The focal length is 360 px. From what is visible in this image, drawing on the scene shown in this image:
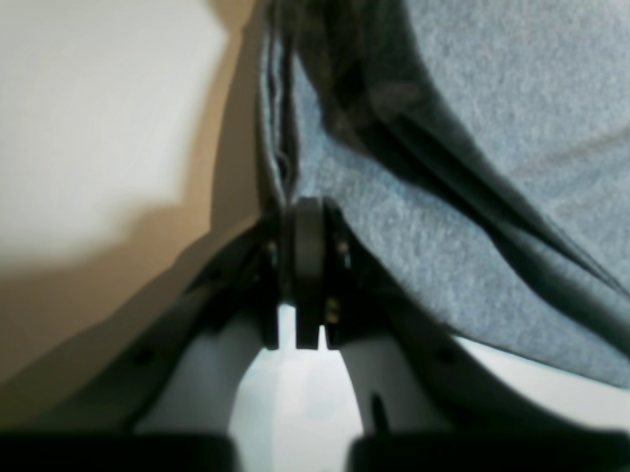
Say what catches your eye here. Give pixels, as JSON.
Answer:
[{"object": "grey cloth", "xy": [527, 132]}]

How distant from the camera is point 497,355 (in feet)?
0.581

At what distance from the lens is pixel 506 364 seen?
17.9 cm

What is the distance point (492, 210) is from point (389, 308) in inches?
4.80

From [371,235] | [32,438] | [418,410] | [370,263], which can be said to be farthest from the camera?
[371,235]

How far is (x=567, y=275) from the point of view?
0.182 meters

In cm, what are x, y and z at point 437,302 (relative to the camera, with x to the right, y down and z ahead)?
(5.4, 3.0, 16.2)

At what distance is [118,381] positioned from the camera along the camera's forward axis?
0.056 metres

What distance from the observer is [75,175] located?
115 millimetres

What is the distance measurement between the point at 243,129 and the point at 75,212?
0.066 metres

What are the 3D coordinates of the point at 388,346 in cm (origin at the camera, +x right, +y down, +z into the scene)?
(1.4, 2.2, 7.1)

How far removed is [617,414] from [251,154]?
264 millimetres

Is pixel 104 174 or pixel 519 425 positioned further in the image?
pixel 104 174

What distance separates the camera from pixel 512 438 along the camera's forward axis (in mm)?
42

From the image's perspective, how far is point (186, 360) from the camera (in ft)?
0.205

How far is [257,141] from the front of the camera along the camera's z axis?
0.140 metres

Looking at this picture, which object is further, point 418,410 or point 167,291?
point 167,291

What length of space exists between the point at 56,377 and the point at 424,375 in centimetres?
11.6
